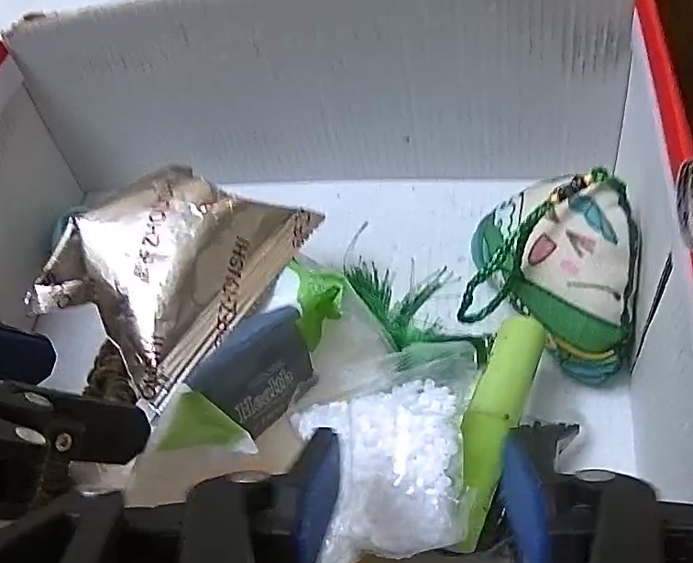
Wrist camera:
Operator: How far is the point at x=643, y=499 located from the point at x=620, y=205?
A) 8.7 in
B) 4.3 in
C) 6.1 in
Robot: C) 6.1 in
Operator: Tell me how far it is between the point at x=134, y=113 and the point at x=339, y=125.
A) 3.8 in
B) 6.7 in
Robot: A) 3.8 in
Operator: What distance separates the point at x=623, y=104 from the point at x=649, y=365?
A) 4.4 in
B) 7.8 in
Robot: A) 4.4 in
